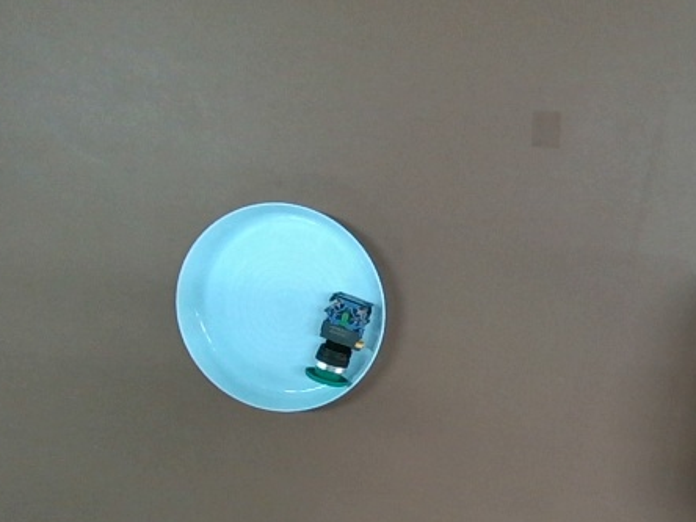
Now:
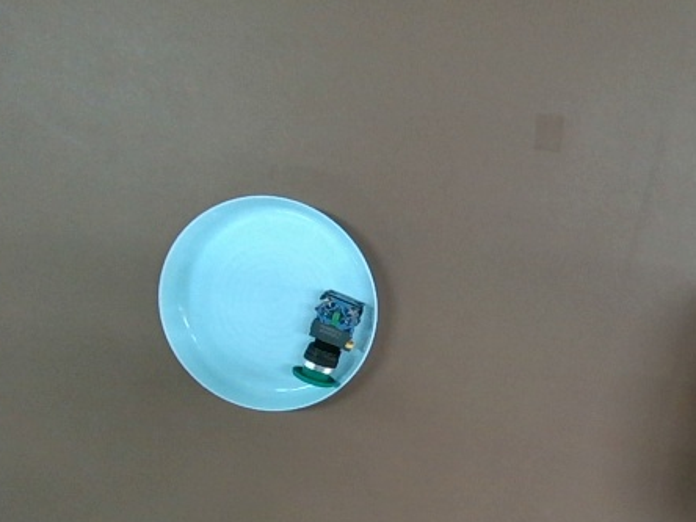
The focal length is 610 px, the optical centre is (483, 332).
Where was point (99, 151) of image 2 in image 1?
[116, 166]
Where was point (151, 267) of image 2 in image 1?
[168, 276]
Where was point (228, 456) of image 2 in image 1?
[246, 458]
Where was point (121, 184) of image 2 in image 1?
[138, 197]
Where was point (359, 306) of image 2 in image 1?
[368, 306]
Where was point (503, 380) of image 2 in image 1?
[512, 374]
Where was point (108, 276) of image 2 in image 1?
[128, 286]
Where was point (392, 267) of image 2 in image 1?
[399, 267]
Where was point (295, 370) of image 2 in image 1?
[308, 371]
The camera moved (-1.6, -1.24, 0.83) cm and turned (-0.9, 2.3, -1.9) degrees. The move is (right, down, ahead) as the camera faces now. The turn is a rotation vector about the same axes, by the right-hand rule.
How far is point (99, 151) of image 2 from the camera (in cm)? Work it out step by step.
Match in image 1: (116, 166)
Lens distortion: small
Without the rotation = (116, 166) rotated by (0.9, -2.3, 1.9) degrees = (86, 138)
Parallax in x = 86 − 99 = -13 px
Pixels from centre = 86 − 483 = -397 px
Depth = (focal length × move right − pixels from centre × move ahead) ÷ parallax = (610 × (-1.6) − (-397) × 0.83) ÷ (-13) = (-976 − (-329.51)) ÷ (-13) = -646.49 ÷ (-13) = 49.7 cm
